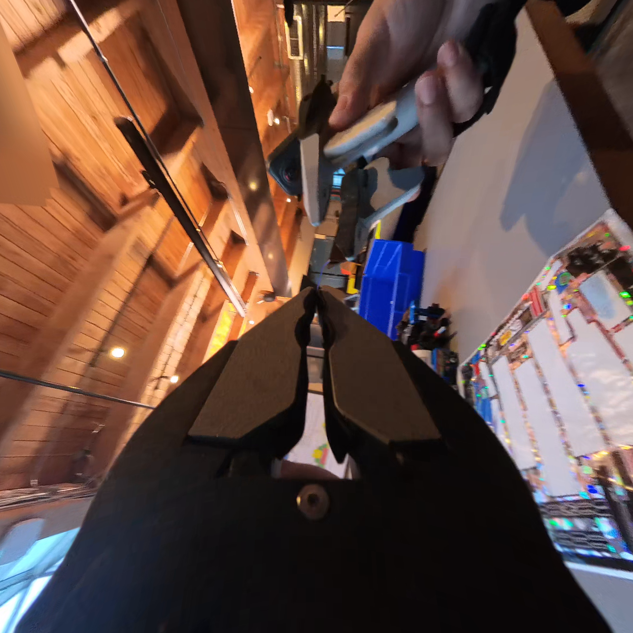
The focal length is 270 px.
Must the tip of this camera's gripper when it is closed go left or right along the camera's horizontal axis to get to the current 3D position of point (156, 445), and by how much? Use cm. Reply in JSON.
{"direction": "left", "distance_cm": 3.8}

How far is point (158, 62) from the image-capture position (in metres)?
3.268

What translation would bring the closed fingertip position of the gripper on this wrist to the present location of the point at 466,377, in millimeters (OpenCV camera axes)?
(162, 81, 134)

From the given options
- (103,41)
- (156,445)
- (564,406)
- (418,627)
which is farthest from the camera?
(103,41)

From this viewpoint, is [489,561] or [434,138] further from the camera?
[434,138]

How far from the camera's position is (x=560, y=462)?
0.517 feet

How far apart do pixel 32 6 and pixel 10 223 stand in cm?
165.6

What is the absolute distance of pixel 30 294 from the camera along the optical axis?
2250 mm

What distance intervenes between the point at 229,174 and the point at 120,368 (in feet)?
11.438

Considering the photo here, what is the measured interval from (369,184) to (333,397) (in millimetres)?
177

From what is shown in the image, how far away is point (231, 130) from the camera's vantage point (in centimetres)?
388.8

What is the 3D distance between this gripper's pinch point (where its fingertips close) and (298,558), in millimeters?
122

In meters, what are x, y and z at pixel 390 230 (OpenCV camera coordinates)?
(0.177, -0.204, 0.633)

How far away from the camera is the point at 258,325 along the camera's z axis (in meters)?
0.103

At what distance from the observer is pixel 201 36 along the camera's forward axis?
2997 mm

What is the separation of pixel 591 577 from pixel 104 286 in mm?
3348

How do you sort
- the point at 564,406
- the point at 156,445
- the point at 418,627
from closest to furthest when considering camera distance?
the point at 418,627
the point at 156,445
the point at 564,406

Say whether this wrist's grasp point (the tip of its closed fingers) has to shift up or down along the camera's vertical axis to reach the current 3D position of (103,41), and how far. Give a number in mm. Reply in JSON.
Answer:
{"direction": "up", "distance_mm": 2645}

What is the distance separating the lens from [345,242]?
6.91 inches

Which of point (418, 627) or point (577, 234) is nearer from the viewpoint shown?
point (418, 627)

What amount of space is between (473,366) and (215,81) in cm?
455.4

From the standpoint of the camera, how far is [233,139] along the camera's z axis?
400.9 centimetres

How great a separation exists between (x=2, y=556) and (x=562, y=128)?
128.10 inches

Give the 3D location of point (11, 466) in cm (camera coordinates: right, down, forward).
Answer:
(-263.8, 129.3, 229.6)

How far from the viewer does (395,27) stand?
0.551ft

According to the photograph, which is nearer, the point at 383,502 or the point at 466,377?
the point at 383,502

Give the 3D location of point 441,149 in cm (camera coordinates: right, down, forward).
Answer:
(9.0, -12.0, 19.2)
